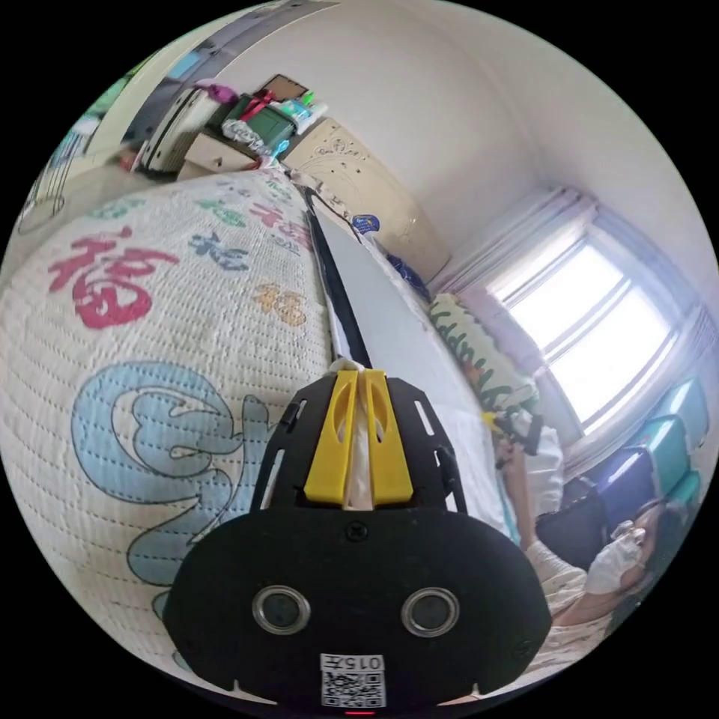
Check which of the spot at pixel (235, 353) and the spot at pixel (457, 260) is farther from the camera.
=> spot at pixel (457, 260)
Estimate the extra distance from the camera to the spot at pixel (343, 347) compared with the spot at pixel (389, 456). I need it in mm. Number only.
=> 222
For my depth test, please say which of the spot at pixel (268, 371) and the spot at pixel (230, 206) is the farther object.
=> spot at pixel (230, 206)
What depth would a depth sensor at the camera report for the spot at pixel (362, 308) in mm? Number only.
=> 447
How far are the spot at pixel (362, 308) and the spot at pixel (268, 371) from each other in mm? Number only.
=> 305
